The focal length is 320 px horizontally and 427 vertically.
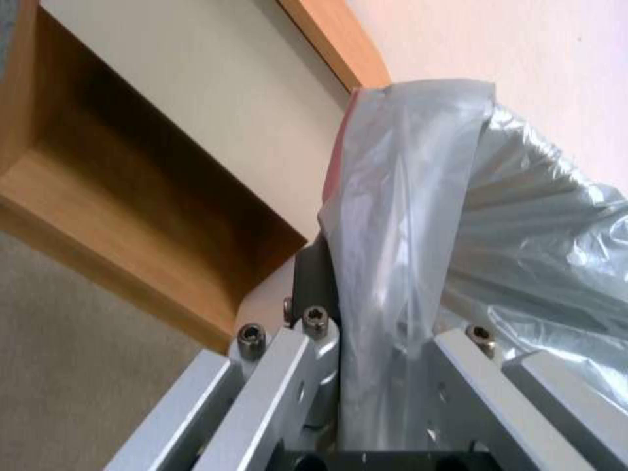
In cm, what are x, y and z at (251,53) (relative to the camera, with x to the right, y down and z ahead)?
(-6.1, -13.2, 31.0)

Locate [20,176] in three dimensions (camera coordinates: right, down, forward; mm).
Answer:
(-379, -57, 408)

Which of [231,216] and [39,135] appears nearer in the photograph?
[39,135]

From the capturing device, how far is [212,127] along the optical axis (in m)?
0.349

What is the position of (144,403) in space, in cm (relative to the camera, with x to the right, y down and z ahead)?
(-24.9, 18.4, 46.4)

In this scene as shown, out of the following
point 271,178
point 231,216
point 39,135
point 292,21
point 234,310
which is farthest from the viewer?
point 231,216

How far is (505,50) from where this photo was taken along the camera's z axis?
668 mm

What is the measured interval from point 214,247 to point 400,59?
0.477 meters

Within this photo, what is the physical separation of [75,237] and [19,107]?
13.3 centimetres

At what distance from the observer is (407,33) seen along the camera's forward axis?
645 mm

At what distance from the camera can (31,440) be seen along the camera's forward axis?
1.192 feet

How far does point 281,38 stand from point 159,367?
0.415 metres

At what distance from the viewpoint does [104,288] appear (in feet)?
1.606

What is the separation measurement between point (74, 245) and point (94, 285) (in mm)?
73

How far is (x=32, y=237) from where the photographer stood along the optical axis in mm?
432

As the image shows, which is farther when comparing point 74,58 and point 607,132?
point 607,132

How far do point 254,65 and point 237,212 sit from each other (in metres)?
0.410

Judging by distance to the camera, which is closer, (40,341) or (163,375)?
(40,341)

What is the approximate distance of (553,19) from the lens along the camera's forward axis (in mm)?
641

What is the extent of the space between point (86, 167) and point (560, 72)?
931mm

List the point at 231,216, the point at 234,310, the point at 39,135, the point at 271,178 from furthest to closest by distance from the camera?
the point at 231,216, the point at 234,310, the point at 39,135, the point at 271,178

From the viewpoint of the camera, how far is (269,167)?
1.236ft

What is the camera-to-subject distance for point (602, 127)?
2.513ft
